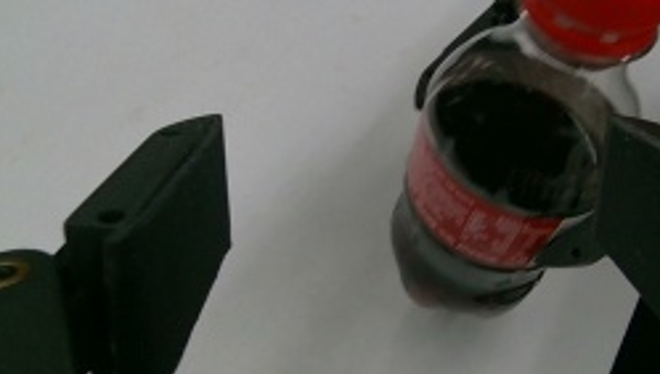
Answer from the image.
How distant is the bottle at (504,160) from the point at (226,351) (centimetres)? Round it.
16 centimetres.
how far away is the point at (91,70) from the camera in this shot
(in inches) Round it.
14 inches.
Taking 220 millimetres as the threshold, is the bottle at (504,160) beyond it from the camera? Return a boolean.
False
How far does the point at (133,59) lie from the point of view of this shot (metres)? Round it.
0.35 metres.
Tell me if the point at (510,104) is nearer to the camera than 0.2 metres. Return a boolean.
True
